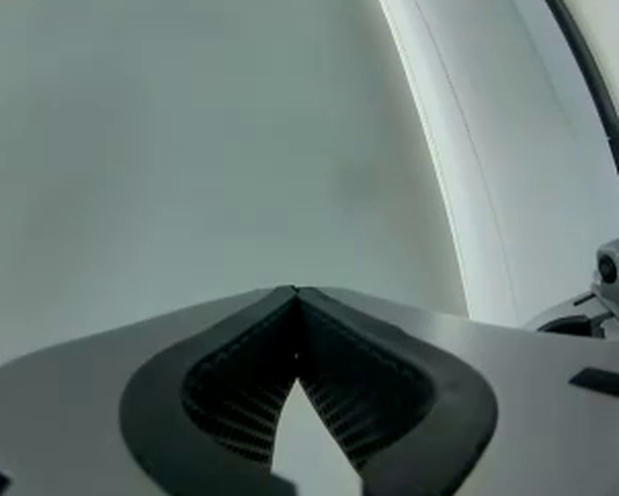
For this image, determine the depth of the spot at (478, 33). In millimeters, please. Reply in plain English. Roughly 281 millimetres.
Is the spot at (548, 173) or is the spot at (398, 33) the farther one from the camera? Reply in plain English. That's the spot at (398, 33).
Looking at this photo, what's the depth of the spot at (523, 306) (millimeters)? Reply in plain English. 343 millimetres or so.
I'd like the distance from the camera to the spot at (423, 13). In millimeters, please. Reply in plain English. Close to 327 millimetres.
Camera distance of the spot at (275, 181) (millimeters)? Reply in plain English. I'd say 357 millimetres.
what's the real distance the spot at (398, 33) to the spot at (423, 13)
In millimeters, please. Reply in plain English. Just about 52 millimetres.
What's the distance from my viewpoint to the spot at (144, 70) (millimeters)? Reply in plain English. 311 millimetres or so.
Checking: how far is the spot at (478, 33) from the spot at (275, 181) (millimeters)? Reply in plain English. Just about 304 millimetres.
